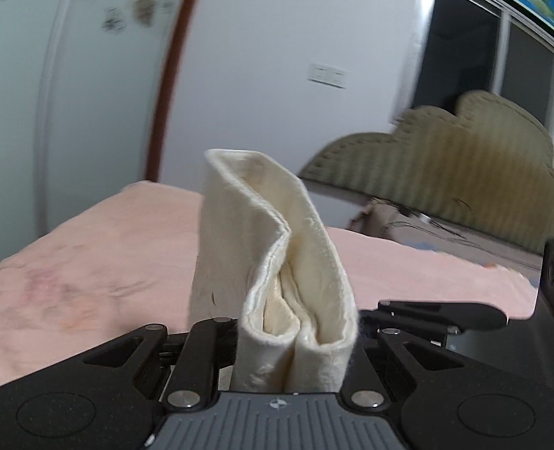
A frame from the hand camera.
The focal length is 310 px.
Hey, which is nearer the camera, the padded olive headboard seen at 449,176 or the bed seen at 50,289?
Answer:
bed
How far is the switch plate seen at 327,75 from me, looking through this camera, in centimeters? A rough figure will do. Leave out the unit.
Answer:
142
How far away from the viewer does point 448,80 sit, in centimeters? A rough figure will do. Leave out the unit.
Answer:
141
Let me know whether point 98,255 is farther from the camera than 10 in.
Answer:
Yes.
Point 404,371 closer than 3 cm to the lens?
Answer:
No.
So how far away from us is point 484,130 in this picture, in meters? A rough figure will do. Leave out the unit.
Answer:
1.36
